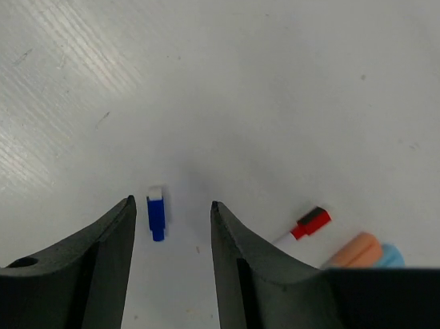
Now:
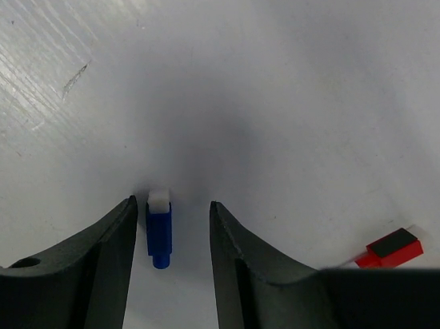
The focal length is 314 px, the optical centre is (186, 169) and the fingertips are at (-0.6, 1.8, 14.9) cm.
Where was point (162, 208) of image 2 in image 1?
[157, 197]
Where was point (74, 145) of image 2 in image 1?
[95, 160]
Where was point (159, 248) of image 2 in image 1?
[156, 225]
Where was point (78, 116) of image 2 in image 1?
[101, 142]
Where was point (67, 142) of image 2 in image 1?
[90, 159]
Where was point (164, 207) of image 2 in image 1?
[158, 195]
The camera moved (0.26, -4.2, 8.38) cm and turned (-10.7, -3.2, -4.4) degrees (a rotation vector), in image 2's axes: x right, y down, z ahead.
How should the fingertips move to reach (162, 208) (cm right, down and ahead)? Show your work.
Match in image 1: (157, 197)
Lens distortion: small
Without the rotation = (157, 197) rotated by (10.7, 3.2, 4.4) degrees = (175, 137)
Disparity in y = 137 - 208 = -71 px
Pixels from centre = 137 - 169 = -32 px
Depth = (focal length × move down - pixels from centre × move ahead) / disparity = (314 × (-4.2) - (-32) × 8.38) / (-71) = (-1318.8 - (-268.16)) / (-71) = -1050.64 / (-71) = 14.8 cm
Right of the camera = (x - centre x) × depth / focal length = (162 - 186) × 14.8 / 314 = -1.1 cm
Down from the camera = (y - centre y) × depth / focal length = (208 - 169) × 14.8 / 314 = 1.8 cm
Offset = (right, down, depth) - fingertips = (-1.1, 1.8, 14.8) - (-0.6, 1.8, 14.9) = (-0.5, 0.0, -0.1) cm
Would the fingertips close on that exact spot? yes
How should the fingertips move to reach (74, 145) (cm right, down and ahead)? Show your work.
Match in image 1: (95, 160)
Lens distortion: small
Without the rotation = (95, 160) rotated by (10.7, 3.2, 4.4) degrees = (115, 94)
Disparity in y = 94 - 145 = -51 px
Pixels from centre = 94 - 169 = -75 px
Depth = (focal length × move down - pixels from centre × move ahead) / disparity = (314 × (-4.2) - (-75) × 8.38) / (-51) = (-1318.8 - (-628.5)) / (-51) = -690.3 / (-51) = 13.5 cm
Right of the camera = (x - centre x) × depth / focal length = (74 - 186) × 13.5 / 314 = -4.8 cm
Down from the camera = (y - centre y) × depth / focal length = (145 - 169) × 13.5 / 314 = -1.0 cm
Offset = (right, down, depth) - fingertips = (-4.8, -1.0, 13.5) - (-0.6, 1.8, 14.9) = (-4.2, -2.8, -1.4) cm
Would the fingertips close on that exact spot? no
